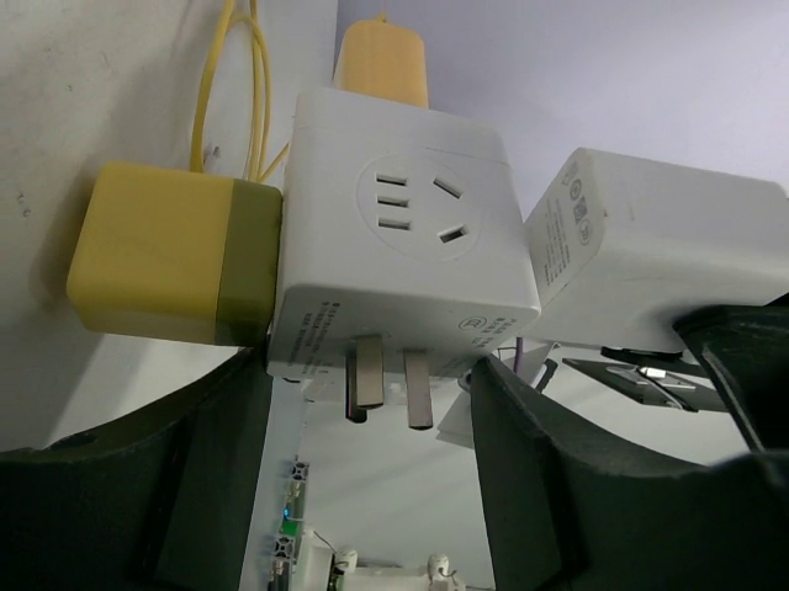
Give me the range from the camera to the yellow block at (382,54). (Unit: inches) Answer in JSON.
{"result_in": 5.3}

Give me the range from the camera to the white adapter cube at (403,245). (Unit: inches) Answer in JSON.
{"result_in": 3.9}

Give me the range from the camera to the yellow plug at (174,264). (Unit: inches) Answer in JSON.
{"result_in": 3.9}

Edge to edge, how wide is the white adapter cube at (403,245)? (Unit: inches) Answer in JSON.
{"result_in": 2.1}

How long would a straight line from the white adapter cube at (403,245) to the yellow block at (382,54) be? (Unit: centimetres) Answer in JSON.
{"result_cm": 6.8}

